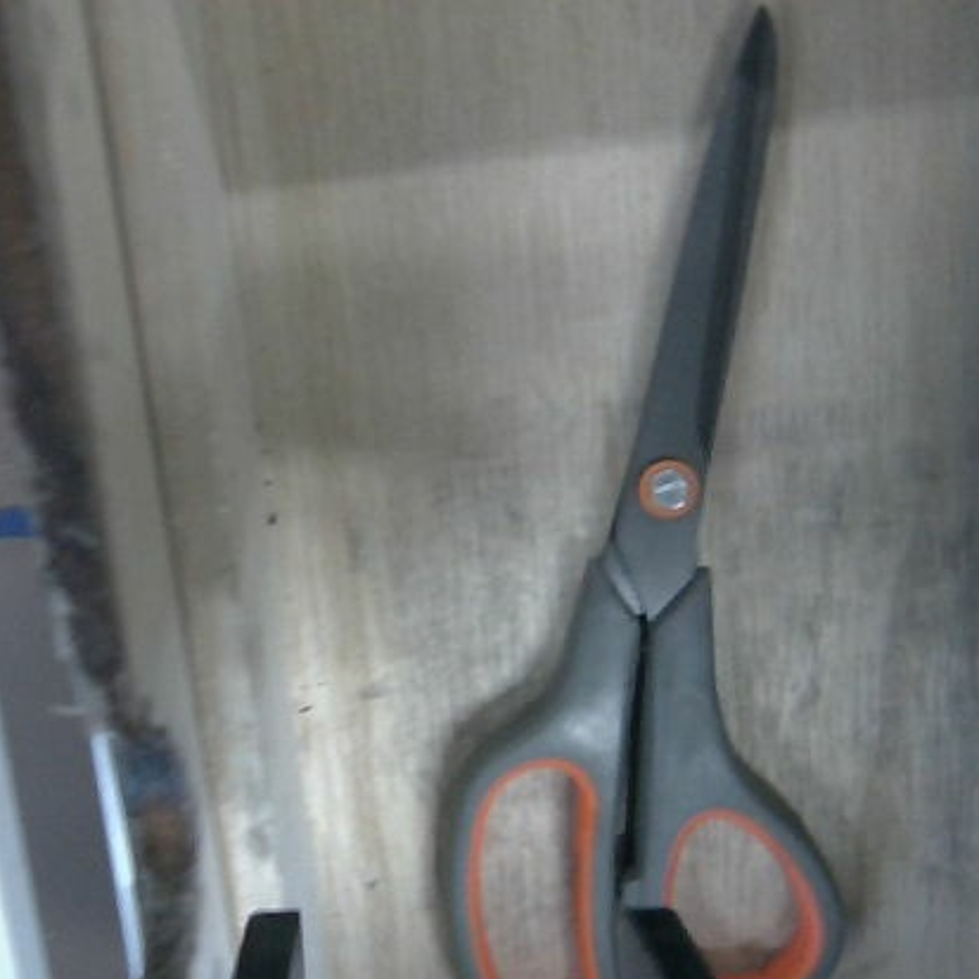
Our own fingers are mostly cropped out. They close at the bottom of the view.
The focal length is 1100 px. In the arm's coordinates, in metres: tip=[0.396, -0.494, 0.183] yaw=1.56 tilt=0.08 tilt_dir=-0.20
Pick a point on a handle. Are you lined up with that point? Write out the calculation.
Handle: at (572, 733)
Going straight down, the gripper lands at: (446, 816)
Error right in the image ≈ 0.024 m
Error up in the image ≈ 0.018 m
Image right, in the arm's axes = (cos(yaw), sin(yaw)) = (cos(1.56), sin(1.56)) = (0.011, 1.000)
Image up, in the arm's axes = (-sin(yaw), cos(yaw)) = (-1.000, 0.011)
Move = error right × image right + error up × image up = 0.024 × (0.011, 1.000) + 0.018 × (-1.000, 0.011) = (-0.018, 0.024) m
Goal = tip + move = (0.396, -0.494) + (-0.018, 0.024) = (0.378, -0.470) m
Length of the move = √((-0.018)² + 0.024²) = 0.030 m
Lined up (within 0.02 m)? 0.030 ≥ 0.02, so no
